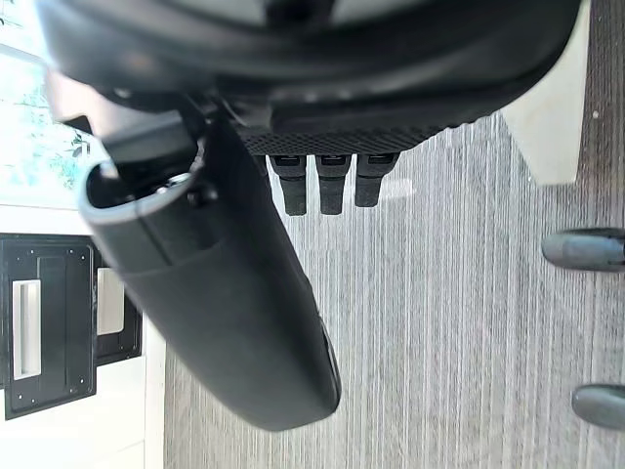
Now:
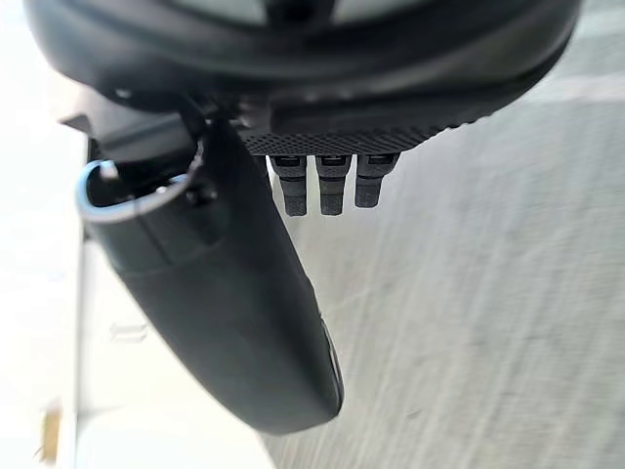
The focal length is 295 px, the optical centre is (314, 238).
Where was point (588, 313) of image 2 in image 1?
[394, 348]
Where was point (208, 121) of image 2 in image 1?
on the gripper
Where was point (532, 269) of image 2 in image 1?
[358, 324]
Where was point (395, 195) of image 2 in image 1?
hidden
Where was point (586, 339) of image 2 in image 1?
[398, 368]
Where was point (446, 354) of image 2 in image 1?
hidden
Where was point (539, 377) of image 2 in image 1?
[383, 407]
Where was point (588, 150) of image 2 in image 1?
[364, 238]
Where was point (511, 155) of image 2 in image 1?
[327, 245]
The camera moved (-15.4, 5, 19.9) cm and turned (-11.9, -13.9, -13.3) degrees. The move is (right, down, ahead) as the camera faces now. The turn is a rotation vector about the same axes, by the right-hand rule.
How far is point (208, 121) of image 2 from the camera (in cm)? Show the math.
Match in image 1: it moves with the camera, so can't triangulate
Depth ≈ 5.2 cm
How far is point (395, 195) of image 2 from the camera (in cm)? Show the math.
Match in image 1: hidden, so can't triangulate
Depth ≈ 82.8 cm
